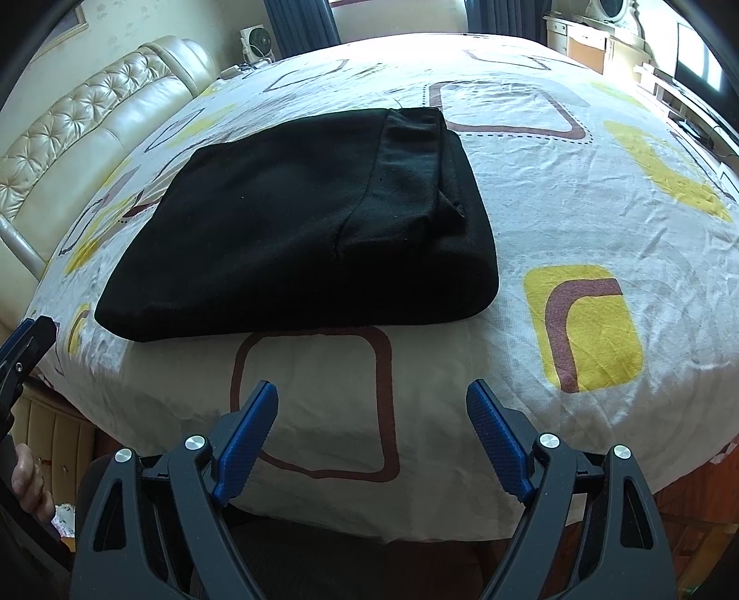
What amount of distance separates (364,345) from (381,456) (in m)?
0.063

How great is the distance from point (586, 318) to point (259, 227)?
0.702ft

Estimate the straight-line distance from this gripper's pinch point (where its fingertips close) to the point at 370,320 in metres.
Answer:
0.044

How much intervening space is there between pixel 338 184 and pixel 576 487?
0.196 meters

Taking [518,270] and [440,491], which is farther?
[518,270]

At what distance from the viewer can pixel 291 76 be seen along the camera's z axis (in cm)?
62.9

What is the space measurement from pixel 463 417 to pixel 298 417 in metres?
0.091

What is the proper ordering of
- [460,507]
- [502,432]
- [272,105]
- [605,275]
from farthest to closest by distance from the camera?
[272,105]
[605,275]
[460,507]
[502,432]

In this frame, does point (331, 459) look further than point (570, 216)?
No

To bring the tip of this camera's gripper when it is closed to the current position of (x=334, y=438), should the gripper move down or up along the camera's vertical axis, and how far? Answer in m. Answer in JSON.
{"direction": "down", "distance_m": 0.033}

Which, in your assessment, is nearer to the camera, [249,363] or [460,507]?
[460,507]

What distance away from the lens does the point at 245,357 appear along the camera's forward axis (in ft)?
0.569

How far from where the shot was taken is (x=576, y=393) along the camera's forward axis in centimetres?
12.2

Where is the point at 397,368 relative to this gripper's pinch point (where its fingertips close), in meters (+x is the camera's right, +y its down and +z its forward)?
(0.011, -0.006, 0.023)

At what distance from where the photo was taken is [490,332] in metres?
0.151

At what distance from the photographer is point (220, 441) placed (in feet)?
0.228

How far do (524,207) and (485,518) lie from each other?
0.218 metres

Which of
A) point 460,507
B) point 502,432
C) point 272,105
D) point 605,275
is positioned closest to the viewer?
point 502,432

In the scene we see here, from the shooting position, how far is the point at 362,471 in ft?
0.451

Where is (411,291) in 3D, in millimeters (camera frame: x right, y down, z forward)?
(19, -10, 146)

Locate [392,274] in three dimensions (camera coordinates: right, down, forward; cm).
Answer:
(0.9, -1.8, 14.0)

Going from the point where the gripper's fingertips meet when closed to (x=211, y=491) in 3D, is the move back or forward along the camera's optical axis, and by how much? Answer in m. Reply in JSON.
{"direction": "back", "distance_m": 0.077}

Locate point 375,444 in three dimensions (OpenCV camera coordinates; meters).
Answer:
(0.000, 0.070, 0.139)

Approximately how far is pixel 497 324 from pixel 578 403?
0.220 ft

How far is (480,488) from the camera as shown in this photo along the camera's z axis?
0.392 feet

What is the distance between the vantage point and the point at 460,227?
0.141m

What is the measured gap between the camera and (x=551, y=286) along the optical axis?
0.157 m
